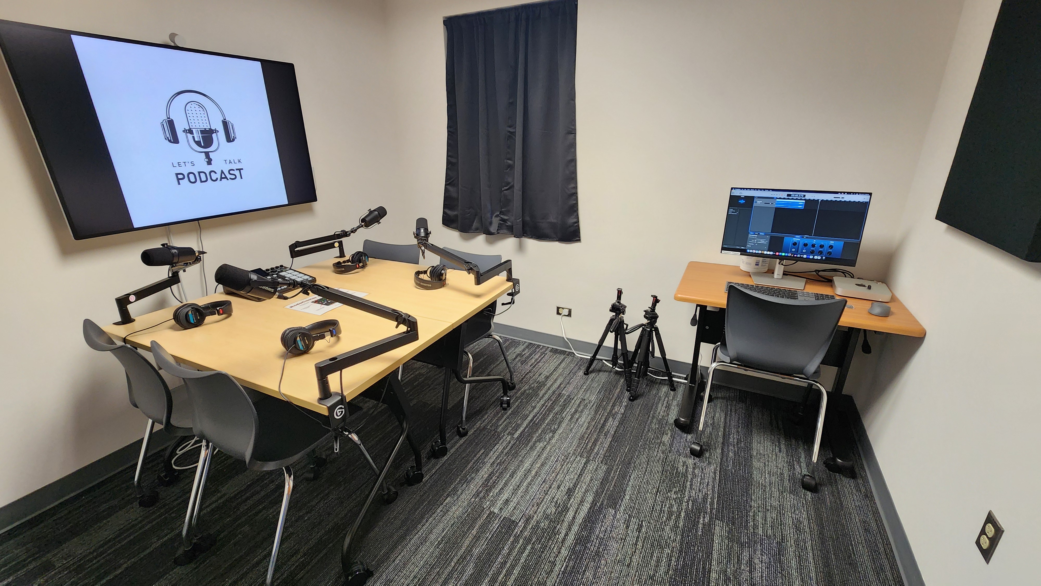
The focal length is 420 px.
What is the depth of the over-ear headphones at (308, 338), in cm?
156.4
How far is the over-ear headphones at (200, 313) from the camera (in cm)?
181.0
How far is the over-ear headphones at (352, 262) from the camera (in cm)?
260.9
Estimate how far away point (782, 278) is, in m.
2.340
